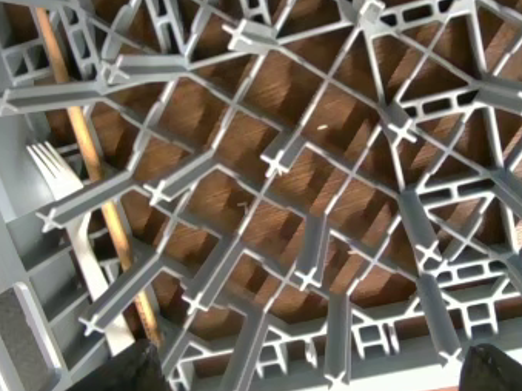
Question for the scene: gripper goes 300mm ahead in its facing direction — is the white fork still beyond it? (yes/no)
No
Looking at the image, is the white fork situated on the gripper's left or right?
Left
